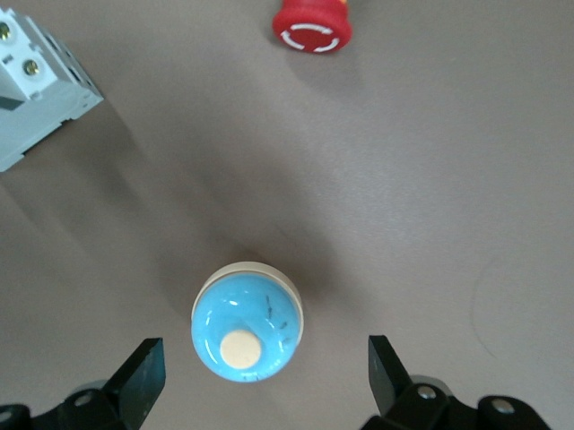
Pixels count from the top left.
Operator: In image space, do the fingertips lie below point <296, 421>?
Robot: No
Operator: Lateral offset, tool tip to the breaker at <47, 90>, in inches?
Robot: Left: 3.7 in
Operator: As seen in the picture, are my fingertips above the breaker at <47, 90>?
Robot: No
